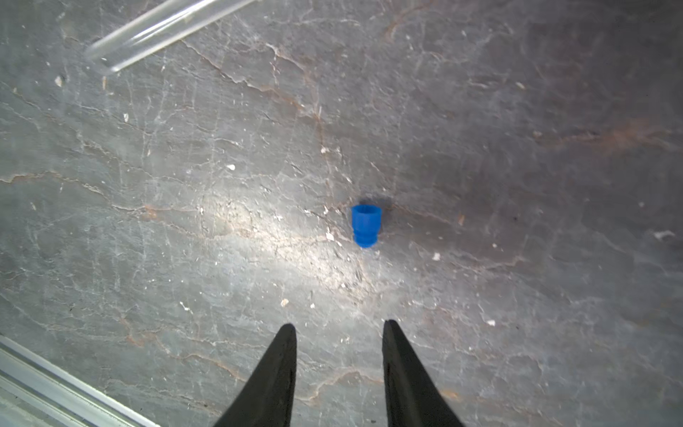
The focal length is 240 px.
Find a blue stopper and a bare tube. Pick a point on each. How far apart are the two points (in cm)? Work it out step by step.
Blue stopper: at (366, 214), depth ≈ 12.8 cm
Bare tube: at (176, 18), depth ≈ 13.1 cm
Offset across the image ≈ 14.5 cm
Depth offset = 13.1 - 12.8 = 0.3 cm
Distance = √(offset across the image² + depth offset²) = √(14.5² + 0.3²) = 14.5 cm
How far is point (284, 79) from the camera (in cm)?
13.1
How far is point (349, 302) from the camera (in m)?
0.155
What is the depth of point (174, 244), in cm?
16.2
